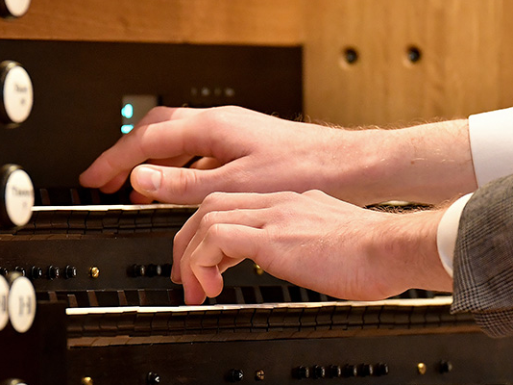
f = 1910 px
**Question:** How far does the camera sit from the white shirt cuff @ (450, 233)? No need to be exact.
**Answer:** 1124 millimetres

